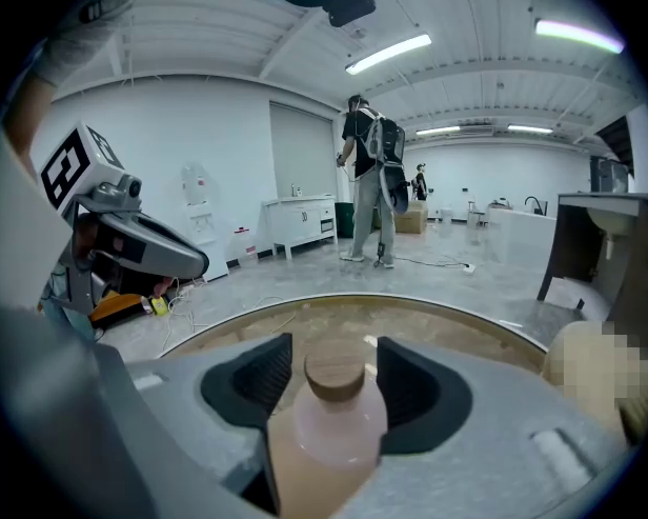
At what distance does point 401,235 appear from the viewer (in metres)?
3.01

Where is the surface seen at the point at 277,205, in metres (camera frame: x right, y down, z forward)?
(-0.640, -0.727, 2.043)

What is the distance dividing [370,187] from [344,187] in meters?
2.39

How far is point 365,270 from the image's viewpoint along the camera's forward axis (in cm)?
155.9

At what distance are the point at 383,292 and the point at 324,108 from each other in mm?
3863

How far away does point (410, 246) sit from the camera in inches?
85.43

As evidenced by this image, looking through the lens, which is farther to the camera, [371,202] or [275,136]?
[275,136]

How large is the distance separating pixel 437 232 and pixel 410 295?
2.98 m

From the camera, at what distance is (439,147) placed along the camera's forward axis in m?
3.87

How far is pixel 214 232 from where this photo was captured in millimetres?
1646

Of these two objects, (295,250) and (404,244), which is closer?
(404,244)

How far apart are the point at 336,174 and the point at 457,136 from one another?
166.67 inches

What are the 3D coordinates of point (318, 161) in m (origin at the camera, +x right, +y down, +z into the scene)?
(-0.138, -2.053, 2.993)

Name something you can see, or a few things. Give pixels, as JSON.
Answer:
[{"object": "container", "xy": [332, 415]}]

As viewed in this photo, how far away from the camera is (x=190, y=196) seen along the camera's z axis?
4.679ft

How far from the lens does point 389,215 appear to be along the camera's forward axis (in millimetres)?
1403

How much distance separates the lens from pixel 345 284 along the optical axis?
1298 millimetres
